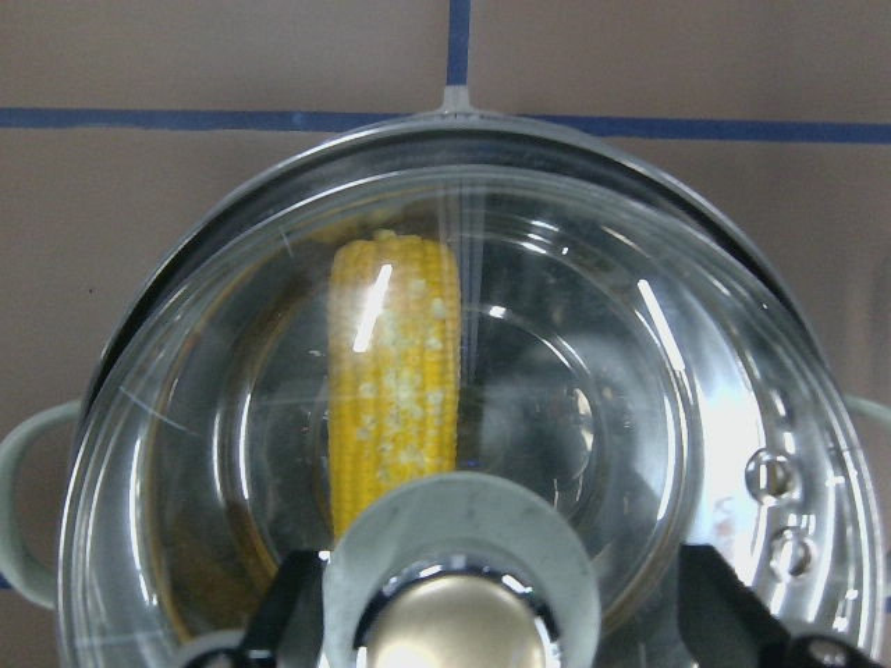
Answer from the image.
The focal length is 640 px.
**remaining TCP advance to the corn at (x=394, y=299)?**
7.6 centimetres ahead.

**Given the wrist camera frame, should the end effector be moved up or down to point directly at the corn?**
I'd say up.

**teleop check: sideways distance from claw to the corn?**
My estimate is 3.2 centimetres to the left.

